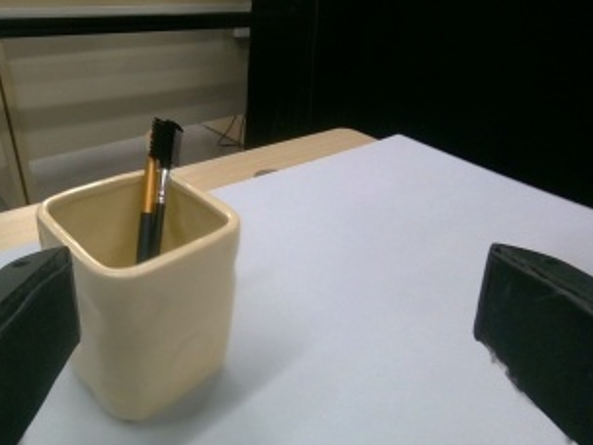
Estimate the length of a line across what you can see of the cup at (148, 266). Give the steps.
Actual size ≈ 13.1 cm
Opposite edges: (125, 174), (182, 395)
Size in pixels = √((182 - 125)² + (395 - 174)²) = 228 px
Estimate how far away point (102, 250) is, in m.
0.252
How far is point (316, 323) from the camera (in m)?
0.313
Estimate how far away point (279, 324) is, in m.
0.308
